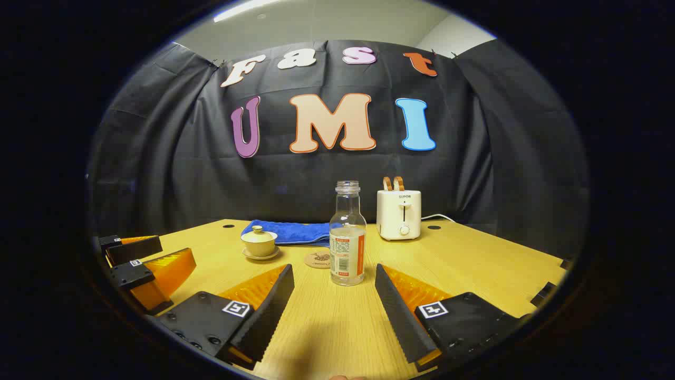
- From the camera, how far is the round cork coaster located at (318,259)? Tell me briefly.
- Estimated at 343 mm.
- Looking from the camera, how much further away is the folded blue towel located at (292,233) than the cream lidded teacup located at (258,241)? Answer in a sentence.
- That's about 165 mm.
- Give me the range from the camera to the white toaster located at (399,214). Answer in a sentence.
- It's 448 mm away.
